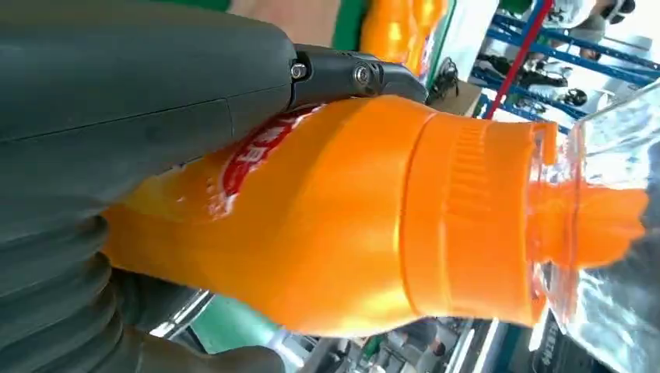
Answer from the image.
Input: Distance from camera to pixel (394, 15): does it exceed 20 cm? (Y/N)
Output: Y
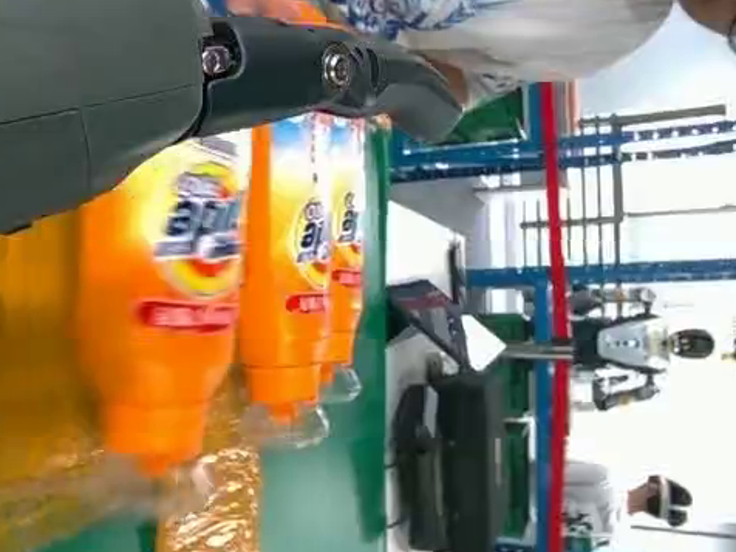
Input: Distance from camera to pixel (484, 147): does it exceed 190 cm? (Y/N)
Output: Y
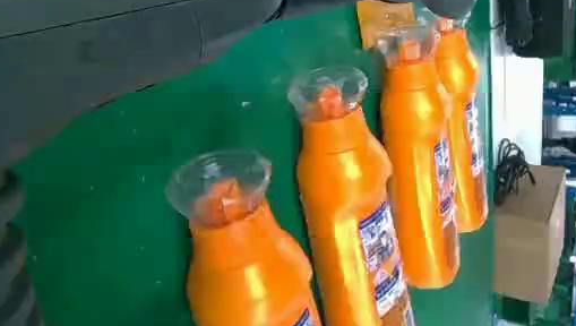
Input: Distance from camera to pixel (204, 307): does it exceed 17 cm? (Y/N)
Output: Y
